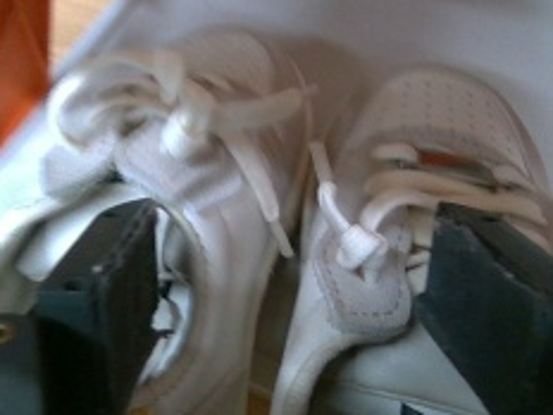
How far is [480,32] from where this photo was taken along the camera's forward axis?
224 millimetres

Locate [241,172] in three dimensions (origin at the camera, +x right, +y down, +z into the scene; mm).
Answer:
(-9, -9, 138)

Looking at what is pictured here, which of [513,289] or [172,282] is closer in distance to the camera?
[513,289]

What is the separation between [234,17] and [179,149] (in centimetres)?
12.4

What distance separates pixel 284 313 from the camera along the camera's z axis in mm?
165

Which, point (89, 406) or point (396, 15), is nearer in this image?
point (89, 406)

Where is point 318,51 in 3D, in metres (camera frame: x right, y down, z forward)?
(0.017, -0.065, 0.220)

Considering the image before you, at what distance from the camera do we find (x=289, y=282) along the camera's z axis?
167 millimetres

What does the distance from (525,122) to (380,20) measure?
0.07 m

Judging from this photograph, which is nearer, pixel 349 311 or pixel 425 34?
pixel 349 311

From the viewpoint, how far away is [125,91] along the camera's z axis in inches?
5.13

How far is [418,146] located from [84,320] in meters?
0.10

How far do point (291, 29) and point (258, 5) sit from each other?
0.069 ft

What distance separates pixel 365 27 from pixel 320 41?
2.1cm

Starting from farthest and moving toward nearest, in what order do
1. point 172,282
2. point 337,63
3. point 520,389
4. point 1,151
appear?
point 337,63
point 1,151
point 172,282
point 520,389

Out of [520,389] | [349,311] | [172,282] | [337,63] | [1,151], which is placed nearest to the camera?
[520,389]

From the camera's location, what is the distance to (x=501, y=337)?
0.248ft

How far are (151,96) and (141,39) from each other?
4.19 inches

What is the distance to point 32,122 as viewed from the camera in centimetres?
20.1

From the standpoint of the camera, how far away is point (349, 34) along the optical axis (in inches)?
8.84

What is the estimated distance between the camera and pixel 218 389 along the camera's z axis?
0.381ft

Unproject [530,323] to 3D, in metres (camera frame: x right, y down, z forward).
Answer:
(0.033, 0.015, 0.069)

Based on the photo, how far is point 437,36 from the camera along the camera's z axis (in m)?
0.22
